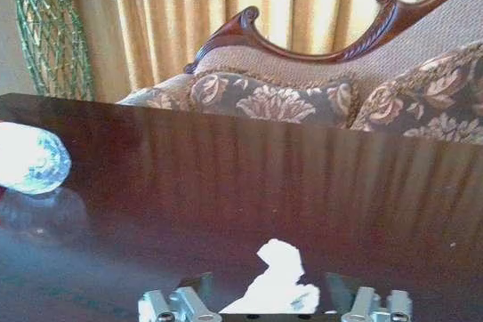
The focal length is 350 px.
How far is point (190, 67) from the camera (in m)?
1.74
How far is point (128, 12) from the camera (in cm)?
223.1
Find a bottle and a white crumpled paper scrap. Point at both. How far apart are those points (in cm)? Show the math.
Bottle: at (17, 157), depth ≈ 31.5 cm
White crumpled paper scrap: at (275, 276), depth ≈ 24.1 cm
Gap in the image plane ≈ 24.8 cm
Depth gap = 31.5 - 24.1 = 7.4 cm
Total distance = sqrt(gap in the image plane^2 + depth gap^2) = sqrt(24.8^2 + 7.4^2) = 25.9 cm
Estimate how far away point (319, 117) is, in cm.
139.7
